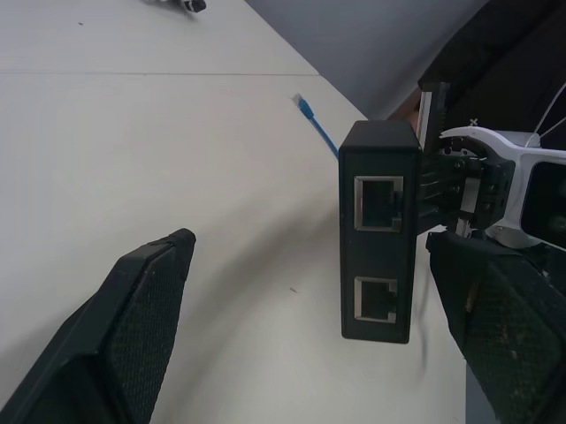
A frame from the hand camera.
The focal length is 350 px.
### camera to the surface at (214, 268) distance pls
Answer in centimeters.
approx. 21.8 centimeters

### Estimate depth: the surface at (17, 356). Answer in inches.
approx. 5.2 inches

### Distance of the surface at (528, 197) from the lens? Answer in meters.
approx. 0.177 meters

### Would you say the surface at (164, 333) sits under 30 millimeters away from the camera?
no

